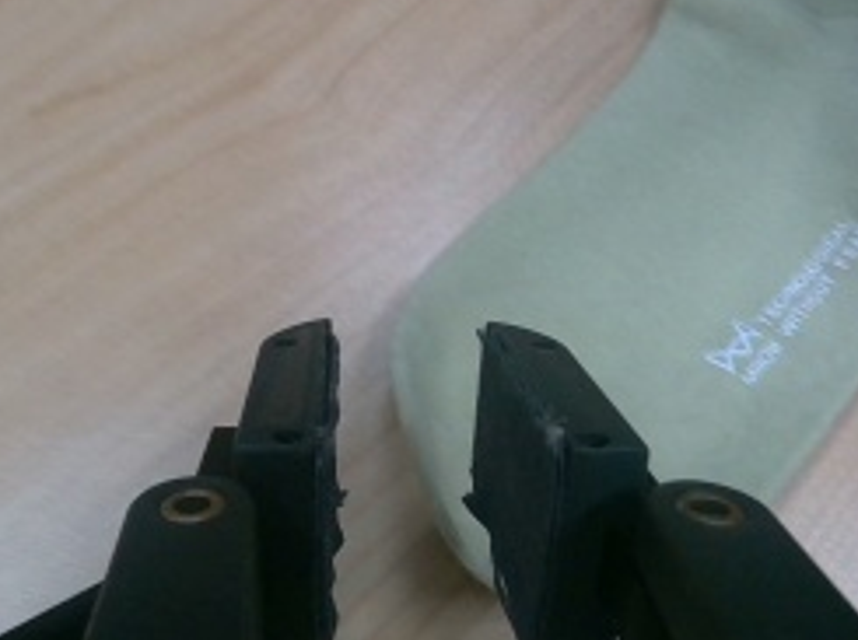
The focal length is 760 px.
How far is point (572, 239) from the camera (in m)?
0.16
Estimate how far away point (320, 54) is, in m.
0.19
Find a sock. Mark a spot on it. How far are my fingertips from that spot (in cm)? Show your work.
Where the fingertips would meet: pixel (401, 414), depth ≈ 11.4 cm
Sock: pixel (719, 239), depth ≈ 16.1 cm
Forward = object depth − fingertip depth = 16.1 − 11.4 = 4.7 cm
Right of the fingertips ≈ 7.2 cm
Down from the fingertips ≈ -3.4 cm
Straight-line distance = √(forward² + right² + down²) = √(4.7² + 7.2² + (-3.4)²) = 9.2 cm
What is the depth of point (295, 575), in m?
0.08
